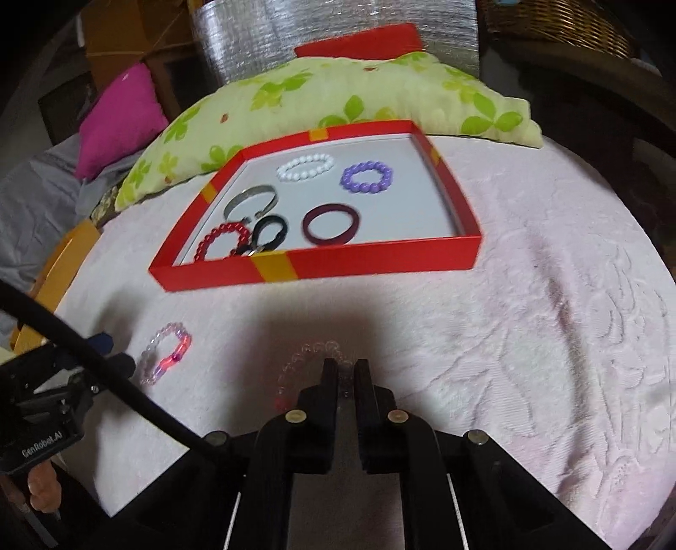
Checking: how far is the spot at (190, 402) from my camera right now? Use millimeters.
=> 138 mm.
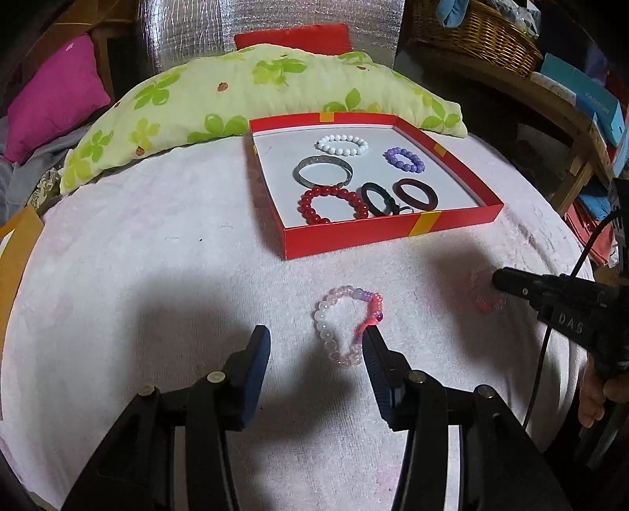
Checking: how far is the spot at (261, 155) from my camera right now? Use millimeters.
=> 277 mm.
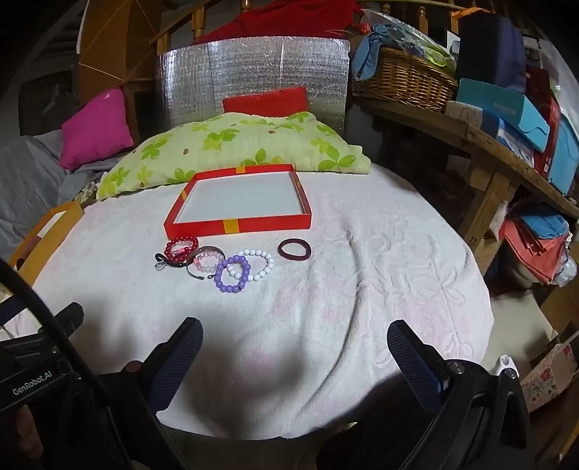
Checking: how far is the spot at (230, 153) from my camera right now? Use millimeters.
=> 550 mm.
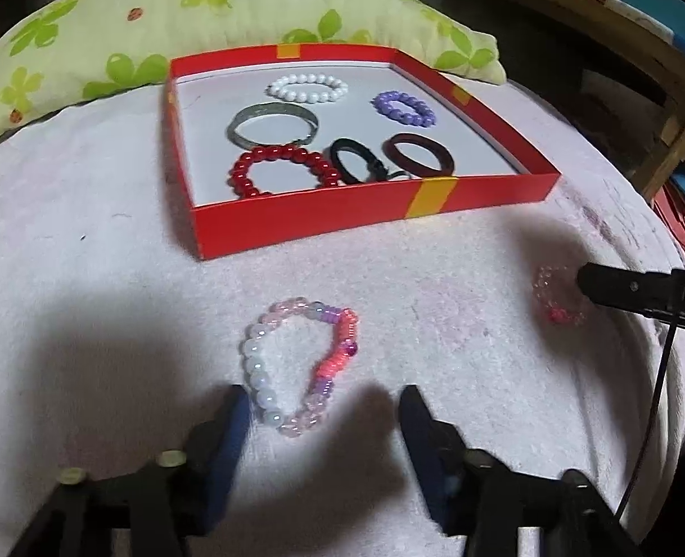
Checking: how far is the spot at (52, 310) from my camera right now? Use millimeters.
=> 125 mm.
